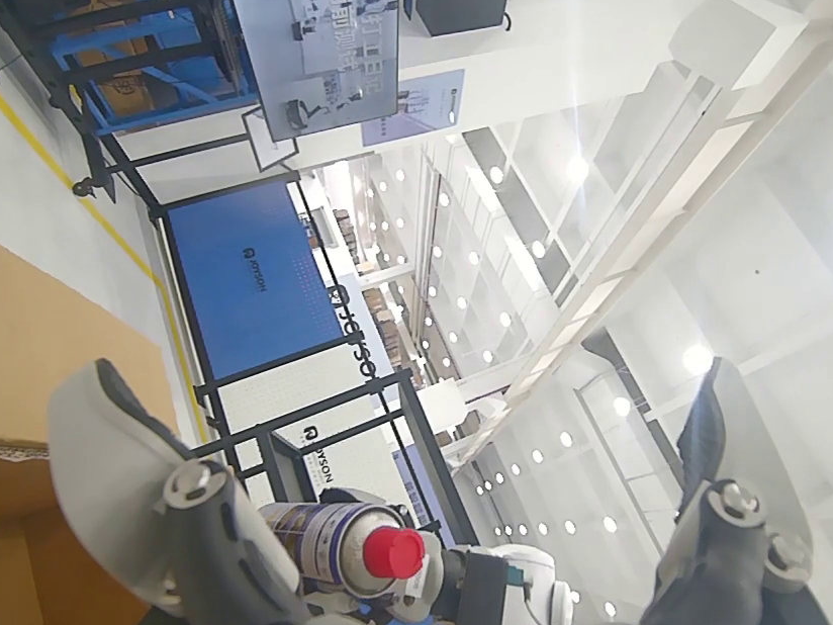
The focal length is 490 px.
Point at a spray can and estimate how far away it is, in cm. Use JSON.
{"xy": [357, 547], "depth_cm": 33.0}
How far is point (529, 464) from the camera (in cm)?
656.8
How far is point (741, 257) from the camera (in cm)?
488.3
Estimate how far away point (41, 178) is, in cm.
207.5
